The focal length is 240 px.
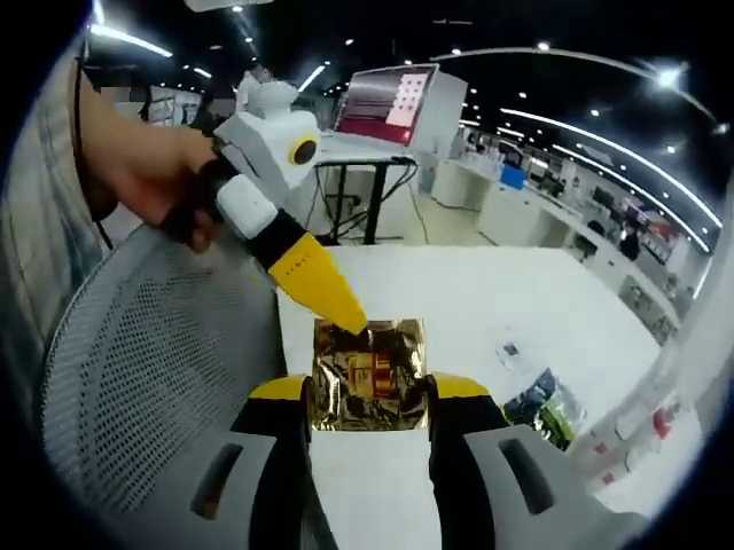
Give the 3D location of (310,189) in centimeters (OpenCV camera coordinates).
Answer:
(-42.8, -58.9, 165.3)

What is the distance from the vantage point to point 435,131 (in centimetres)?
397.7

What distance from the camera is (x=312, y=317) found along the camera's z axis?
0.31 meters

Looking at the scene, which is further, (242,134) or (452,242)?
(452,242)

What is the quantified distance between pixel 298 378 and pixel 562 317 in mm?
565

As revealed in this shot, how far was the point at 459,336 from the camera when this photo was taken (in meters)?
0.33

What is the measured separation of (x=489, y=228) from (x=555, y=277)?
2483 mm

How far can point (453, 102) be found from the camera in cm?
376.6

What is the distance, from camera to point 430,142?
4.08 m

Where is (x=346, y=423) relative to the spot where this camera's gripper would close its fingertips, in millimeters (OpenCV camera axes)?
(-23, 22, -22)

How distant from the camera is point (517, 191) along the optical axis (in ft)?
7.97

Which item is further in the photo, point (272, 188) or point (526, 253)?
point (526, 253)

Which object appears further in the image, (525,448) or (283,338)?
(283,338)

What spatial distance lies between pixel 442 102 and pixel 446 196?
6.993 feet

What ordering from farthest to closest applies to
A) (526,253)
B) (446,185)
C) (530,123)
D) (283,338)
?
(530,123), (446,185), (526,253), (283,338)

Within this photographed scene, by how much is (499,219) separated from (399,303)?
2813mm

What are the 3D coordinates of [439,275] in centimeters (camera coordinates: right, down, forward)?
(13.7, 0.9, 45.9)

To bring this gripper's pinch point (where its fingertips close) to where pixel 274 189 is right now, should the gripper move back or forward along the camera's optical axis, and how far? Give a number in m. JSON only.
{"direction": "forward", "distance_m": 0.045}

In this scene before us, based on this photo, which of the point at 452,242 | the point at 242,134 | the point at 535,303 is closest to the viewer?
the point at 242,134

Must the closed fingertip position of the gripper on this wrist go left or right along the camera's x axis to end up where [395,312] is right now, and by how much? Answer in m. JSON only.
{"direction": "right", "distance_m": 0.026}

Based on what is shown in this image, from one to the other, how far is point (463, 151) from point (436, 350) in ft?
13.18

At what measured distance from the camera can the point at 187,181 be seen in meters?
0.13

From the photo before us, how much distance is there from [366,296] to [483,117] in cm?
599.4

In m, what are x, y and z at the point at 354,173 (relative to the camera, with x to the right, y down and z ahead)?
(-0.120, -0.811, 1.904)

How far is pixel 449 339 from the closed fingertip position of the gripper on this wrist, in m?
0.22

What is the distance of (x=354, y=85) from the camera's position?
0.59 meters

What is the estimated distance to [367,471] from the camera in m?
0.16
